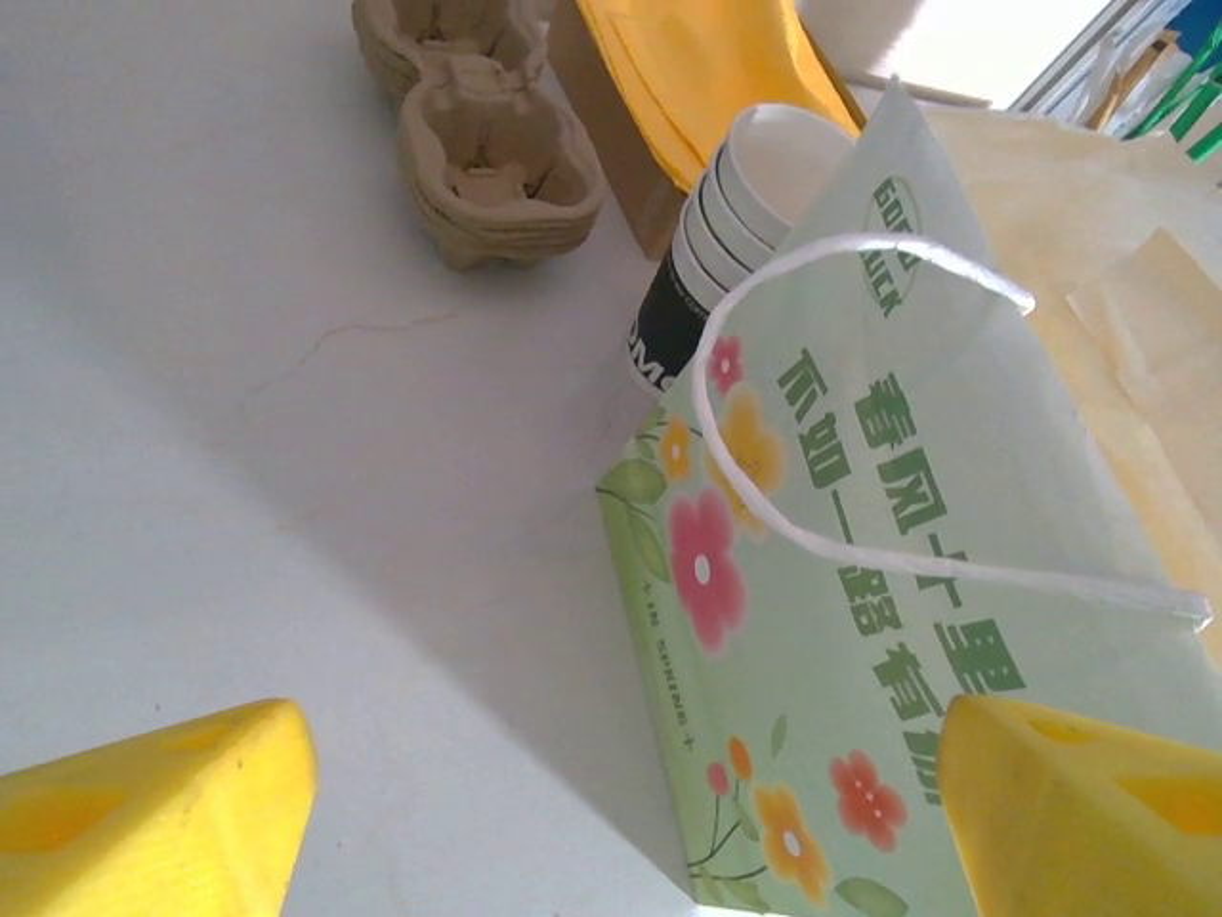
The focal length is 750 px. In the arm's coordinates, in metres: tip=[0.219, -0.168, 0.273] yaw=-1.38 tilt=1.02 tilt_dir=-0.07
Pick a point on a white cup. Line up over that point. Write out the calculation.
White cup: at (778, 153)
Spot straight below the gripper: (380, 837)
Offset right in the image ≈ 0.115 m
Offset up in the image ≈ 0.271 m
Image right, in the arm's axes = (cos(yaw), sin(yaw)) = (cos(-1.38), sin(-1.38)) = (0.190, -0.982)
Image up, in the arm's axes = (-sin(yaw), cos(yaw)) = (0.982, 0.190)
Move = offset right × image right + offset up × image up = 0.115 × (0.190, -0.982) + 0.271 × (0.982, 0.190) = (0.288, -0.061) m
Target = tip + move = (0.219, -0.168) + (0.288, -0.061) = (0.507, -0.229) m
Length of the move = √(0.288² + (-0.061)²) = 0.294 m
Lined up before the move (within 0.02 m)? 0.294 ≥ 0.02, so no
